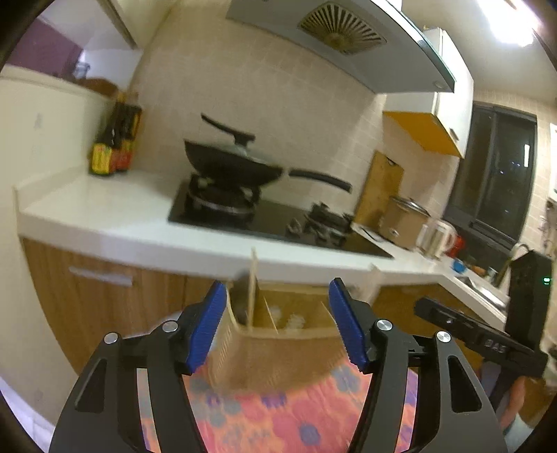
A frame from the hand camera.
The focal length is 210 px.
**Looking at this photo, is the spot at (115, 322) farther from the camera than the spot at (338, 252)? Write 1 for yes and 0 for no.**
0

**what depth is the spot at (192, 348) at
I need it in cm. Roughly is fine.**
Seen from the camera, the spot at (192, 348) lies at a depth of 7 cm.

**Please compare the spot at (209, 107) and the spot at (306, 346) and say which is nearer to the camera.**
Between the spot at (209, 107) and the spot at (306, 346), the one that comes first in depth is the spot at (306, 346).

